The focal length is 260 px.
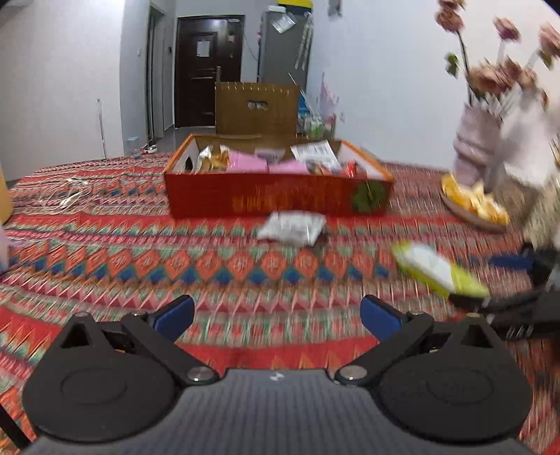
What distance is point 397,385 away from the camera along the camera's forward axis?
50 millimetres

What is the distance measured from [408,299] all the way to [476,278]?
0.137 meters

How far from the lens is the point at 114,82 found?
1.889 meters

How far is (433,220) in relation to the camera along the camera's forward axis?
405mm

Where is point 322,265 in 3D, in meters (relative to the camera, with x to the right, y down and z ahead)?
(0.049, 0.036, 0.288)

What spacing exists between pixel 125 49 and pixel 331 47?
6.697ft

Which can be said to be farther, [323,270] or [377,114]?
[377,114]

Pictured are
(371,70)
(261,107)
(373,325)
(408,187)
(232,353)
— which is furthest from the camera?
(371,70)

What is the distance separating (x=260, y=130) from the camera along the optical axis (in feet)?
3.695

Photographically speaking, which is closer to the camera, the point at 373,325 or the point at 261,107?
the point at 373,325

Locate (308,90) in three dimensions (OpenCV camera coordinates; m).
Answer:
(0.332, -1.571, 2.567)

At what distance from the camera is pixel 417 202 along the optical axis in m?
0.463

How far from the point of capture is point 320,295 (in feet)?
0.821

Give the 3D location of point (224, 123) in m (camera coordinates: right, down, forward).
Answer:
(-0.244, -0.495, 1.088)

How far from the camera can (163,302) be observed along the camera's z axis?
222 mm

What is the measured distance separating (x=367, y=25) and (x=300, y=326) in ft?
5.918

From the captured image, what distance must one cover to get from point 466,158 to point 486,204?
223mm

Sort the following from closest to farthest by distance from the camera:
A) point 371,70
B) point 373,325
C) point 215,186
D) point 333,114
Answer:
point 373,325 → point 215,186 → point 371,70 → point 333,114

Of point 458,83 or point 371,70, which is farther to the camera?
point 371,70

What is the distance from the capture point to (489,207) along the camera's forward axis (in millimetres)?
402

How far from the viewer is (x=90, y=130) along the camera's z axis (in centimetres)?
207.9

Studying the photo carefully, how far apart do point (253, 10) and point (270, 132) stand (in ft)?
12.979

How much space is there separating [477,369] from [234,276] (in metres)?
0.237
